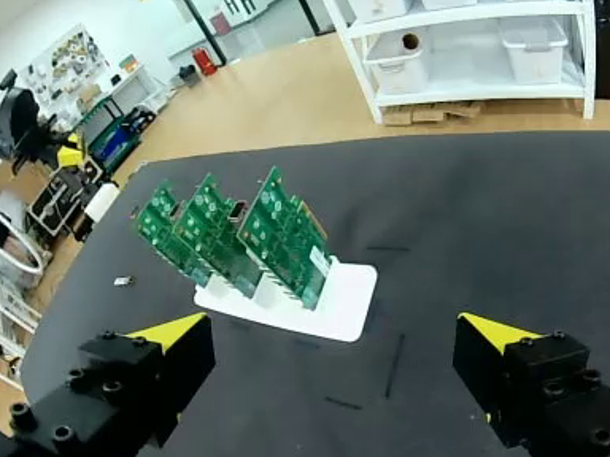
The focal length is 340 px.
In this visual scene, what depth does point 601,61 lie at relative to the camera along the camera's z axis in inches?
37.20

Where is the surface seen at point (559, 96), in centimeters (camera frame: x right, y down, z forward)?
(112.4, -58.0, 108.7)

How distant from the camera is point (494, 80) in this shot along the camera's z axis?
4.184ft

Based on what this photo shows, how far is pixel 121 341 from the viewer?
0.077 metres

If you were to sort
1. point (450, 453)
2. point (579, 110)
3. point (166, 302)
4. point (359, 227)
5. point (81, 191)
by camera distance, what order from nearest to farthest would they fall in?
point (450, 453), point (359, 227), point (166, 302), point (579, 110), point (81, 191)

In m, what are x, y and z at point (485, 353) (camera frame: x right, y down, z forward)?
(0.050, 0.037, 0.081)

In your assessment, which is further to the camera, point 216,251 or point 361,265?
point 361,265

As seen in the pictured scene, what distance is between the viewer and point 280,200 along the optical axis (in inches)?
9.97

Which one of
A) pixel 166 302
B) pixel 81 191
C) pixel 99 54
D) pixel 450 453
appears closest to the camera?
pixel 450 453

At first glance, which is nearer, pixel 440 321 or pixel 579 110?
pixel 440 321

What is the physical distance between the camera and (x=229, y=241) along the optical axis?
1.012ft

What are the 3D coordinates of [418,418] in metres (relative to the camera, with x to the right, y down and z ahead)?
(0.082, 0.150, 0.219)

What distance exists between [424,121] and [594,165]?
144.6 cm

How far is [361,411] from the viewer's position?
24.4cm

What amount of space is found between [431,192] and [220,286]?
0.276 meters

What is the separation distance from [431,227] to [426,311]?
0.093 metres

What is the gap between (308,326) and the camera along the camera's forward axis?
31.8cm

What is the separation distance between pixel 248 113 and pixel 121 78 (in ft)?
8.692

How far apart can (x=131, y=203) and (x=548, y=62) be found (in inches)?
63.43

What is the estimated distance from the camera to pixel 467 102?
1441 mm

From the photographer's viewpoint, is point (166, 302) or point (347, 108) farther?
point (347, 108)

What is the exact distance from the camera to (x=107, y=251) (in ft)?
2.088

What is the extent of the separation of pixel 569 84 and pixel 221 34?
4.067m
